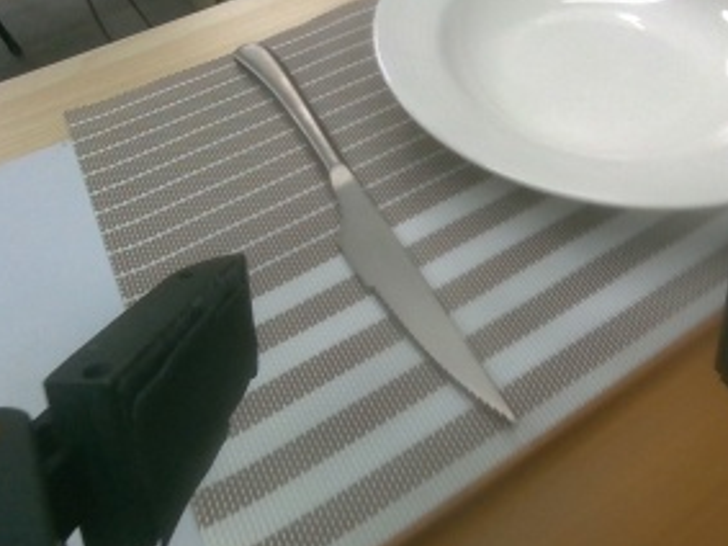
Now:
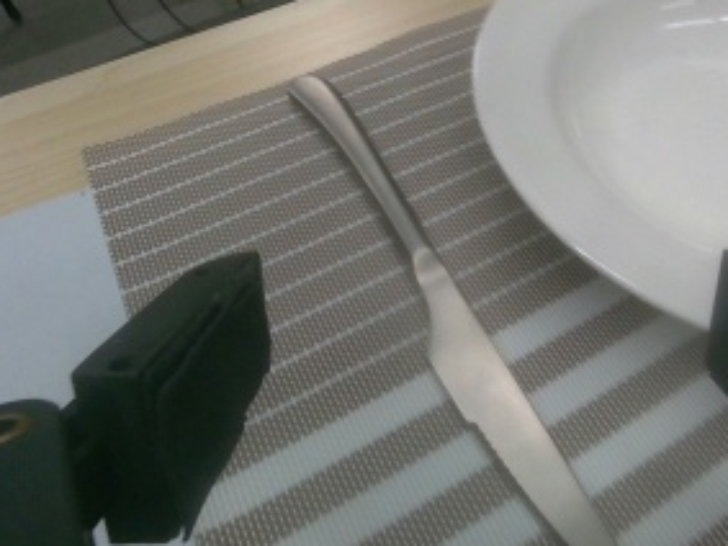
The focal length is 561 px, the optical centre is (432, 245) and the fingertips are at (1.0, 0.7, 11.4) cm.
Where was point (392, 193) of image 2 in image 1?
[317, 129]
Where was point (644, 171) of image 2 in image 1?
[524, 95]
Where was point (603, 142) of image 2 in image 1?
[489, 76]
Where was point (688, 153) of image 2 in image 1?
[557, 79]
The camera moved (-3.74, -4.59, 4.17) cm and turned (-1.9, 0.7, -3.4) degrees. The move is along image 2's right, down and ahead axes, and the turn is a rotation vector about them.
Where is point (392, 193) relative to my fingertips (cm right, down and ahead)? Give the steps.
In image 1: (317, 129)
Lens distortion: small
Without the rotation = (317, 129) rotated by (1.9, -0.7, 3.4) degrees = (317, 102)
Shift in y = 102 - 193 = -91 px
Pixels from centre = 102 - 245 = -143 px
Depth = (focal length * move down - pixels from centre * move ahead) / shift = (561 * (-4.59) - (-143) * 4.17) / (-91) = (-2574.99 - (-596.31)) / (-91) = -1978.68 / (-91) = 21.7 cm
Right of the camera = (x - centre x) * depth / focal length = (392 - 432) * 21.7 / 561 = -1.5 cm
Down from the camera = (y - centre y) * depth / focal length = (193 - 245) * 21.7 / 561 = -2.0 cm
Offset = (right, down, depth) - fingertips = (-1.5, -2.0, 21.7) - (1.0, 0.7, 11.4) = (-2.5, -2.7, 10.3) cm
Between the fingers? no
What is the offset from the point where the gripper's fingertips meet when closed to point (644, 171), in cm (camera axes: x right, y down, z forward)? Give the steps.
In image 1: (524, 95)
Lens distortion: small
Without the rotation = (524, 95) rotated by (1.9, -0.7, 3.4) degrees = (527, 81)
Shift in x = 527 - 644 = -117 px
Pixels from centre = 527 - 432 = 95 px
Depth = (focal length * move right - pixels from centre * move ahead) / shift = (561 * (-3.74) - 95 * 4.17) / (-117) = (-2098.14 - 396.15) / (-117) = -2494.29 / (-117) = 21.3 cm
Right of the camera = (x - centre x) * depth / focal length = (644 - 432) * 21.3 / 561 = 8.0 cm
Down from the camera = (y - centre y) * depth / focal length = (171 - 245) * 21.3 / 561 = -2.8 cm
Offset = (right, down, depth) - fingertips = (8.0, -2.8, 21.3) - (1.0, 0.7, 11.4) = (7.0, -3.5, 9.9) cm
Between the fingers? no
